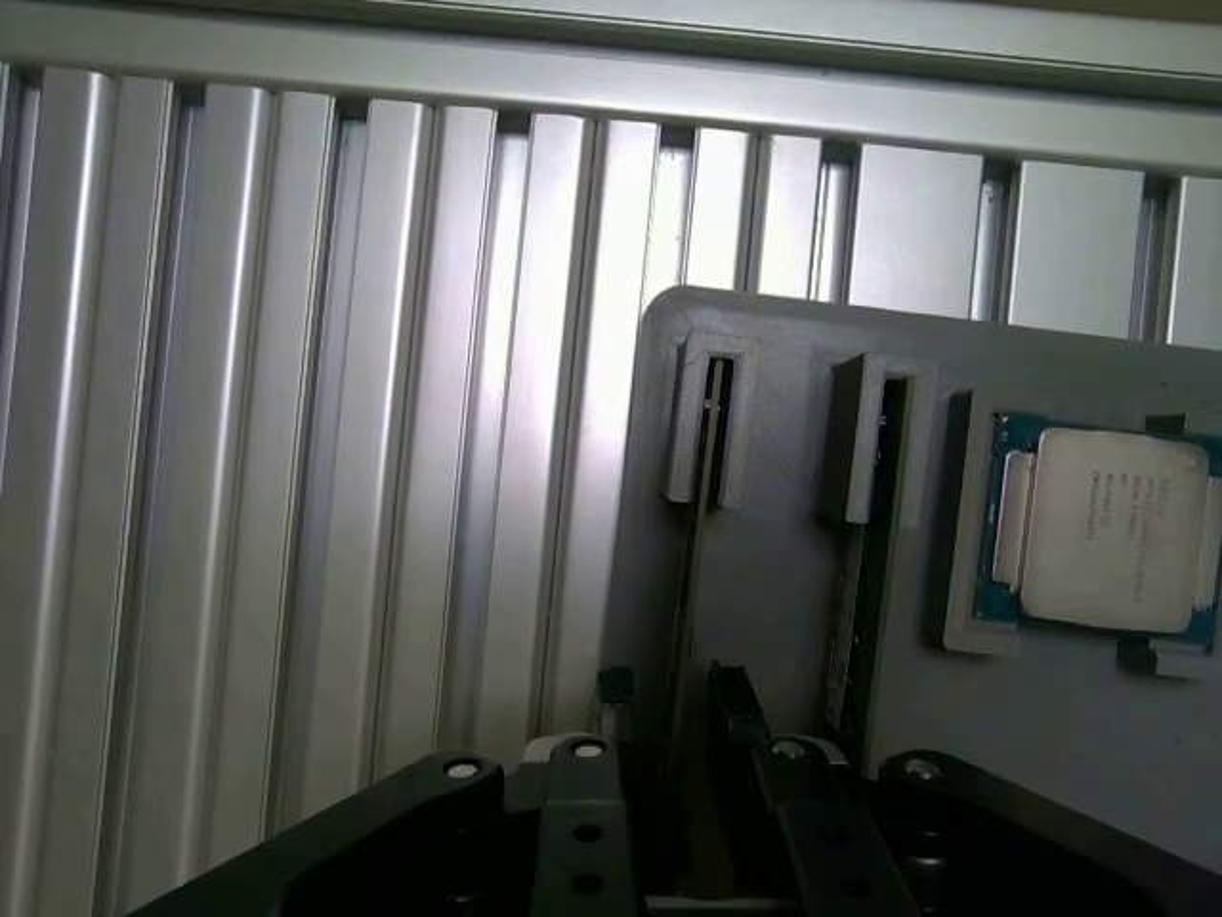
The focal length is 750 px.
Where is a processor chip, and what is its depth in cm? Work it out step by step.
Position in the image: (1106, 530)
Edges: (1093, 627), (1117, 430)
Size in the image = √((1117 - 1093)² + (627 - 430)²) = 198 px
Physical size ≈ 4.3 cm
Distance = focal length · physical size / size in the image = 750 · 4.3 / 198 = 16.3 cm
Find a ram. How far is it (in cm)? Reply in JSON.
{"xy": [686, 612], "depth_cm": 16.0}
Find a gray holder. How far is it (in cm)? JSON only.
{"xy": [764, 537], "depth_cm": 17.4}
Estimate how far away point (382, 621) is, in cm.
18.2
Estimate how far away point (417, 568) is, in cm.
18.1
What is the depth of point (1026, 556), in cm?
16.1
